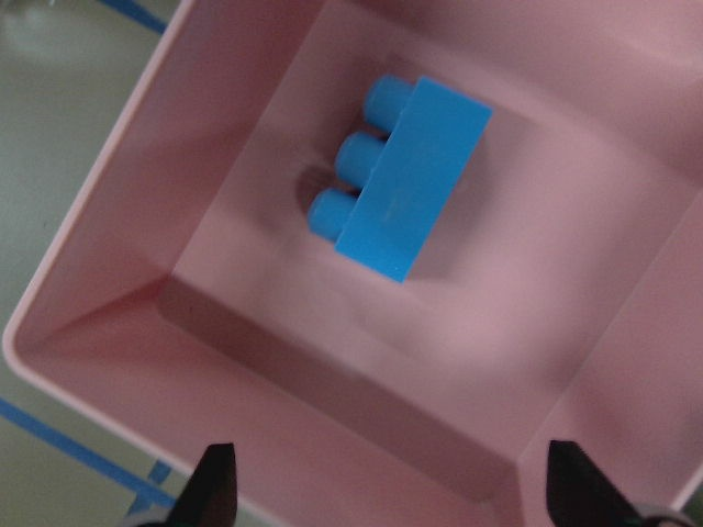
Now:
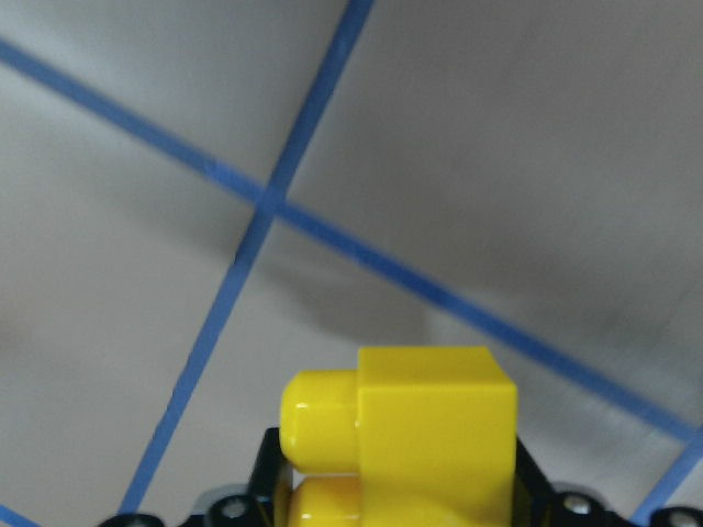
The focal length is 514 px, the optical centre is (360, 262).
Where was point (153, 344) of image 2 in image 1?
out of view
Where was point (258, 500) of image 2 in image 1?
on the gripper
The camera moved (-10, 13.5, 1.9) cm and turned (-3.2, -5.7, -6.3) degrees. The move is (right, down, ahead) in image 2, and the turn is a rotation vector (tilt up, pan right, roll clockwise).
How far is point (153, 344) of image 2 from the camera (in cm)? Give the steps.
In image 1: out of view, so can't triangulate
Estimated depth ~ 26.2 cm
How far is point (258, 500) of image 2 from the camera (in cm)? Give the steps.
In image 1: it moves with the camera, so can't triangulate
Estimated depth ~ 11.7 cm
